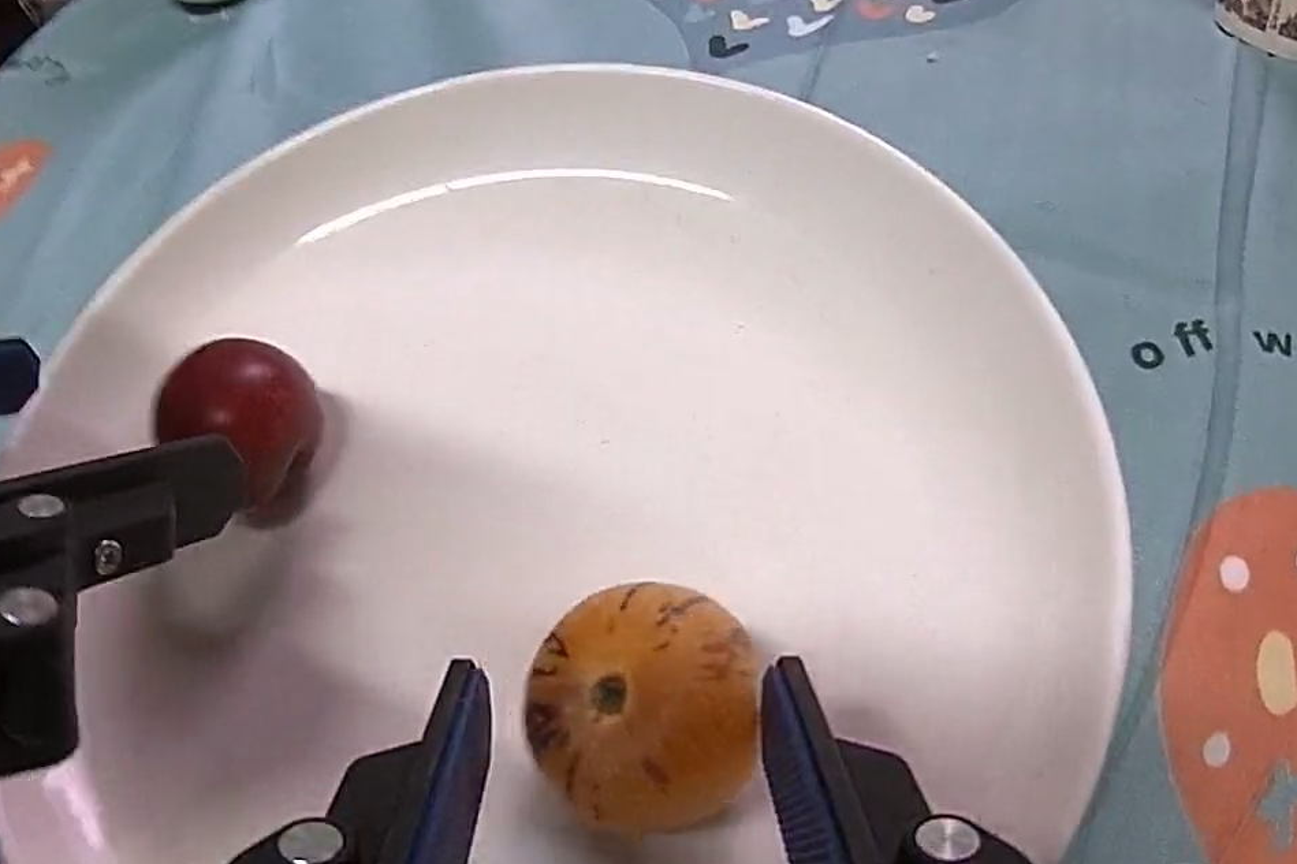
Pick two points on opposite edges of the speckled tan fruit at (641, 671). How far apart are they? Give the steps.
Real size ≈ 4.1 cm
Edges: (639, 833), (643, 583)
Size in the image = √((643 - 639)² + (833 - 583)²) = 250 px
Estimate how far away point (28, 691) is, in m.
0.07
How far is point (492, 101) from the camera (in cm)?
21.4
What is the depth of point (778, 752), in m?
0.11
